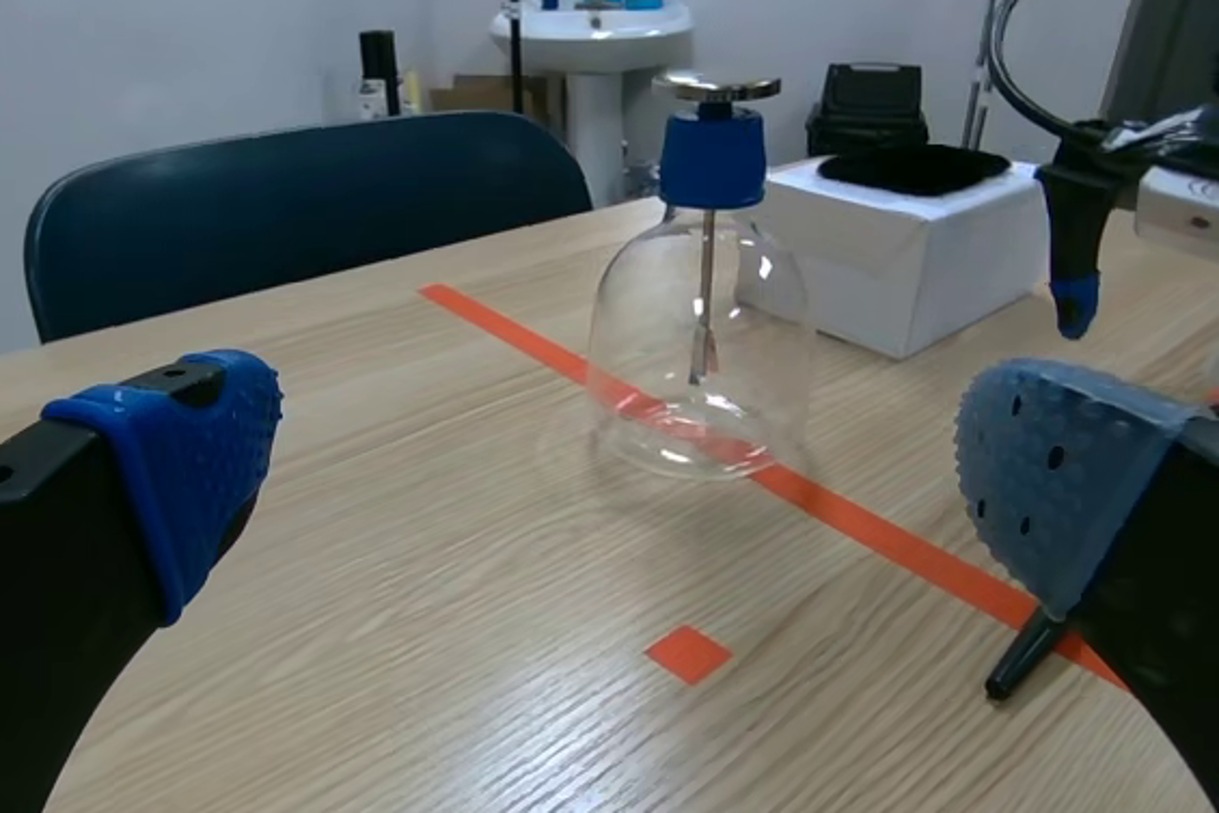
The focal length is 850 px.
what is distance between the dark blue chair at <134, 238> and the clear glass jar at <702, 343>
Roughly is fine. 0.39 meters
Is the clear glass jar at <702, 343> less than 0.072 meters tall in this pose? no
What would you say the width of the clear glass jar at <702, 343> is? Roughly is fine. 0.09 meters
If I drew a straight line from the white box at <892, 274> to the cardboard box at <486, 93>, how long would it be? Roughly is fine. 2.37 meters
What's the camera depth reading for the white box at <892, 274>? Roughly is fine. 0.44 meters
